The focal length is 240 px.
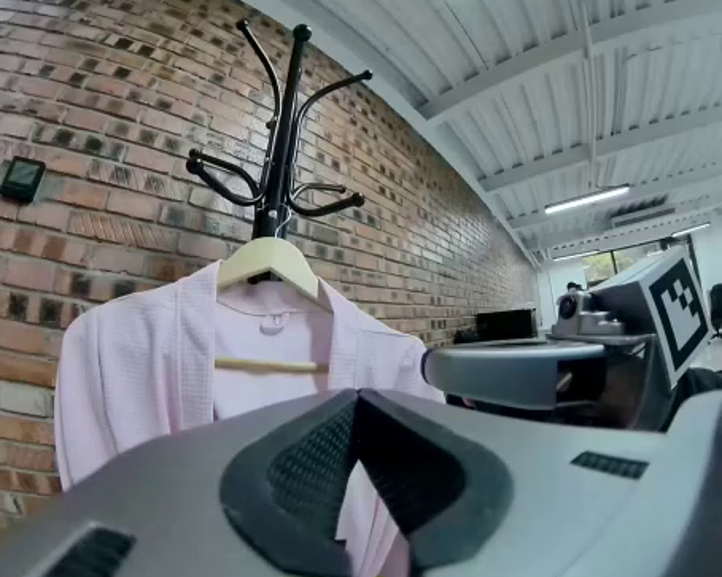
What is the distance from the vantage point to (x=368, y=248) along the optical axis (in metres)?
0.933

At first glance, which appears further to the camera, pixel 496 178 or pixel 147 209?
pixel 496 178

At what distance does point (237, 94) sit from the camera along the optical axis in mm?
578

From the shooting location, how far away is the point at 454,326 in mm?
1453

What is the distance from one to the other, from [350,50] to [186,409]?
1813 mm

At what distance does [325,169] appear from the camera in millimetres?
818

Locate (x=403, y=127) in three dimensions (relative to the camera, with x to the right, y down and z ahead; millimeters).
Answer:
(281, -1051, 1357)

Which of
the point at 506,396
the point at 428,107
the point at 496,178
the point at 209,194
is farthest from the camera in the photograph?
the point at 496,178

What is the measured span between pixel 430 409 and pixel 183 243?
60.0 cm

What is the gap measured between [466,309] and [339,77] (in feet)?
5.433

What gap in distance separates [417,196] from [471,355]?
4.471ft

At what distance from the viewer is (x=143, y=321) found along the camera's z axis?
0.192 m

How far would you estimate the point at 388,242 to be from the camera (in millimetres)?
1045

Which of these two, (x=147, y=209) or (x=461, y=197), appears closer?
(x=147, y=209)

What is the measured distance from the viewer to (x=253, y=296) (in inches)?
11.33

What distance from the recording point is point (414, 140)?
1.438 m

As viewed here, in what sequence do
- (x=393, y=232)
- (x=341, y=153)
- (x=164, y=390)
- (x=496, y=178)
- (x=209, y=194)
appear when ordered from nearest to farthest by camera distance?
1. (x=164, y=390)
2. (x=209, y=194)
3. (x=341, y=153)
4. (x=393, y=232)
5. (x=496, y=178)

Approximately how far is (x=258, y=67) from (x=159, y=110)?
443 millimetres

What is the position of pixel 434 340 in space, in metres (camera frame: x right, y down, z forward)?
(0.398, 0.288, 1.261)

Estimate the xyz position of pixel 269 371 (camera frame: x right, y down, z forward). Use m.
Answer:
(-0.102, 0.095, 0.256)

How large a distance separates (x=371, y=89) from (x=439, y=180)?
2.630 ft

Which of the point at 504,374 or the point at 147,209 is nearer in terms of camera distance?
the point at 504,374

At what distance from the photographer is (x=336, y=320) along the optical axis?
0.928 feet
